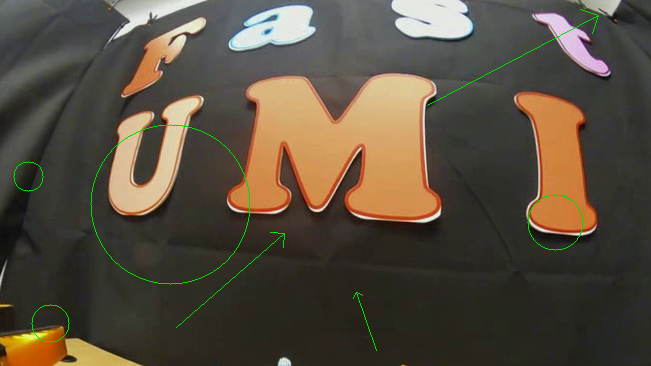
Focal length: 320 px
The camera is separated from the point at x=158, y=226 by 54.7 cm.
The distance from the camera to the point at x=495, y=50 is 51.6 cm.
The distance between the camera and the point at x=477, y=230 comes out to 41.7 cm.
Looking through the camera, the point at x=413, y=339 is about 39.1 cm away.
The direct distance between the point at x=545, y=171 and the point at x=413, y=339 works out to 37.2 cm.
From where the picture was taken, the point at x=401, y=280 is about 42.2 cm away.
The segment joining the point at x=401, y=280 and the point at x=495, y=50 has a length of 54.7 cm.
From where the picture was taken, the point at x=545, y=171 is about 41.5 cm away.
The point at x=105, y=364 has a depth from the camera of 40.5 cm.
